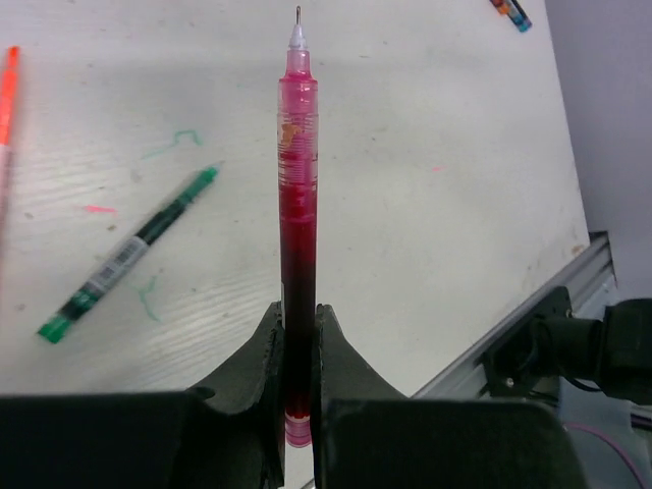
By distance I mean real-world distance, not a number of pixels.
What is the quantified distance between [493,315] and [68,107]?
0.39m

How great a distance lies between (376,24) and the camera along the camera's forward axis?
1.071 ft

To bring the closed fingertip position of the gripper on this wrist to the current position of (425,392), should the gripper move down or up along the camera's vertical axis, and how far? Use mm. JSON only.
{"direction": "down", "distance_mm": 98}

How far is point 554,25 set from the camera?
57.8cm

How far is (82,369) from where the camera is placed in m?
0.18

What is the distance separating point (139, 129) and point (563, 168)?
55.1cm

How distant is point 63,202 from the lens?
18.2cm

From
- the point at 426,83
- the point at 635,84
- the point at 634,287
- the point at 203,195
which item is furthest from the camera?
the point at 634,287

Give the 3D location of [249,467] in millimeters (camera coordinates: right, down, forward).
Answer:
(-13, 35, 63)

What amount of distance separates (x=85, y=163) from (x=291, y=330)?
0.15 m

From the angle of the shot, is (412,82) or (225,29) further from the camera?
(412,82)

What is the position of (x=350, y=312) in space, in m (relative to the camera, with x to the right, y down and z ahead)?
(0.013, 0.047, 0.288)

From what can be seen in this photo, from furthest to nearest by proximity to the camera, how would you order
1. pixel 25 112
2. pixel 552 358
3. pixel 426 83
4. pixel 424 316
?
pixel 552 358, pixel 426 83, pixel 424 316, pixel 25 112

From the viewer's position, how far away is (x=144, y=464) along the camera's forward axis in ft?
0.11

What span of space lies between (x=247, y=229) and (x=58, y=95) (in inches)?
4.45

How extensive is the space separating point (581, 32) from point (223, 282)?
0.63 meters

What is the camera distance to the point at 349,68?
30.4 cm

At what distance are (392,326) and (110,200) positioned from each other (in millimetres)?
216

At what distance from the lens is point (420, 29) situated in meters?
0.36

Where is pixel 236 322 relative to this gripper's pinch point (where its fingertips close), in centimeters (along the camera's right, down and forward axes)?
(-4.8, 1.9, 8.4)

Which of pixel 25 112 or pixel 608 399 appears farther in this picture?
pixel 608 399

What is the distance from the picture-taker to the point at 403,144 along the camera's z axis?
1.109 ft

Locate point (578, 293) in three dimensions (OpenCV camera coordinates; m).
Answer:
(0.339, 0.064, 0.543)

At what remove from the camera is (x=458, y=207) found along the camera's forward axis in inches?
15.10

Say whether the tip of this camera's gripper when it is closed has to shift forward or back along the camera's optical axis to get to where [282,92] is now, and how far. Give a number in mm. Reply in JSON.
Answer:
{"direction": "back", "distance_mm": 61}

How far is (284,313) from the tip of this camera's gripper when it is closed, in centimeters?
4.2

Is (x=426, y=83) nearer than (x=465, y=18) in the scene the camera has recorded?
Yes
